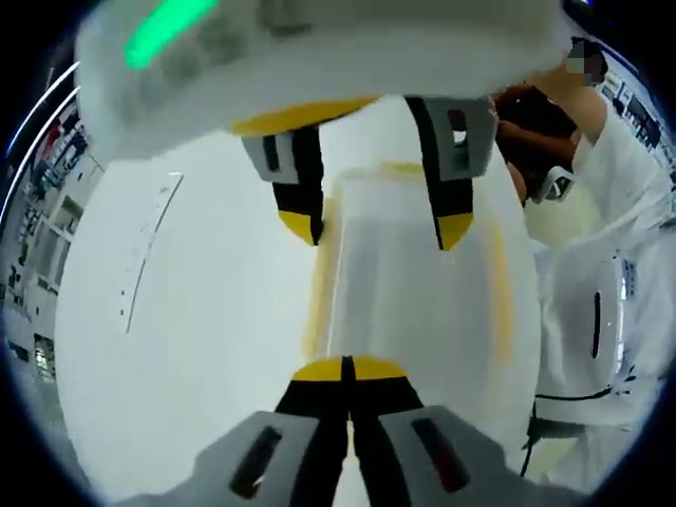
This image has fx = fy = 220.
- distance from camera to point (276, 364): 18.2 cm
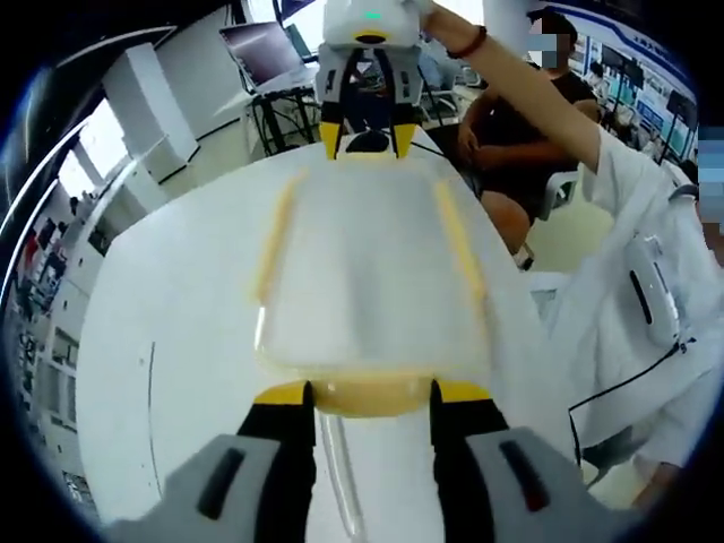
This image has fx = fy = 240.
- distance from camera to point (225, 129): 298.3 cm
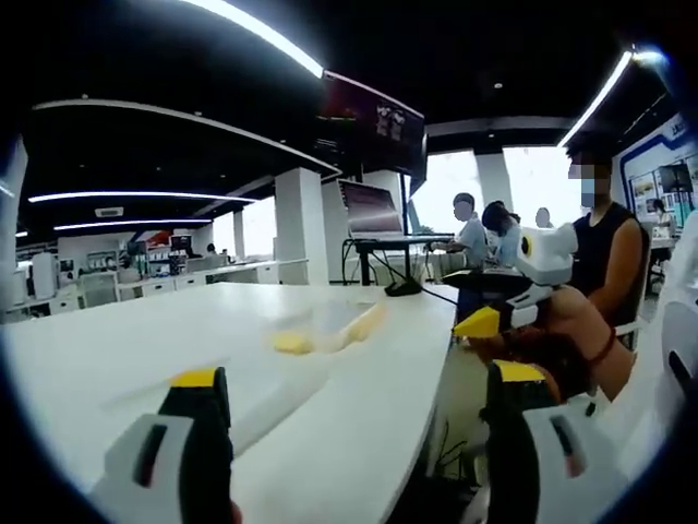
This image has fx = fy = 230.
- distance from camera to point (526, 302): 18.6 cm
